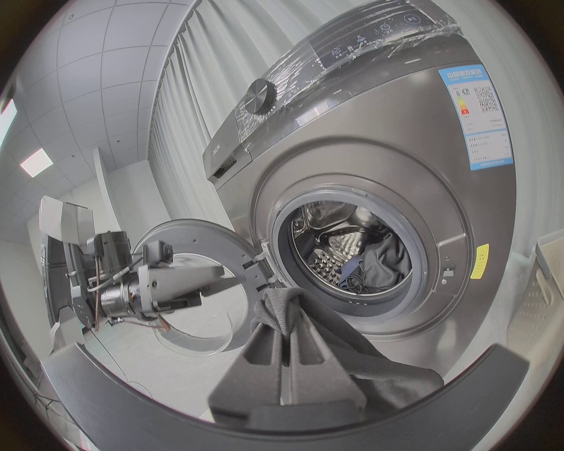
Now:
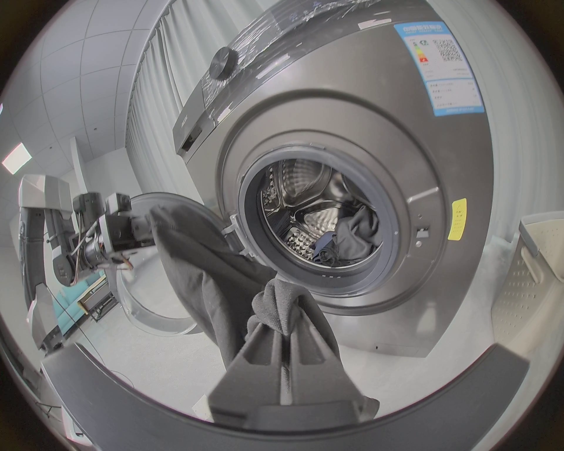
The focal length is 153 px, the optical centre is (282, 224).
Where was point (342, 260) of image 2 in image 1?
[369, 288]
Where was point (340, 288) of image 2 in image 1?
[367, 316]
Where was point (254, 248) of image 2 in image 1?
[284, 274]
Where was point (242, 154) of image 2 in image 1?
[278, 188]
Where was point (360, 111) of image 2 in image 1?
[399, 161]
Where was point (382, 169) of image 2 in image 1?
[415, 215]
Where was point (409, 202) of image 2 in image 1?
[439, 246]
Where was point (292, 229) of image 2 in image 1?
[316, 251]
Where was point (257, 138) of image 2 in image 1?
[294, 176]
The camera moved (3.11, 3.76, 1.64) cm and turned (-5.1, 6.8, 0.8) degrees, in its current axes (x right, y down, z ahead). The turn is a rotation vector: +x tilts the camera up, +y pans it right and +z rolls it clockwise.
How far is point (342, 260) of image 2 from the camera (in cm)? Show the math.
In image 1: (369, 288)
Lens distortion: too large to triangulate
Depth by eye ≈ 36.7 cm
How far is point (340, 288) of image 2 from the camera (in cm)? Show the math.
In image 1: (367, 316)
Lens distortion: too large to triangulate
Depth by eye ≈ 30.2 cm
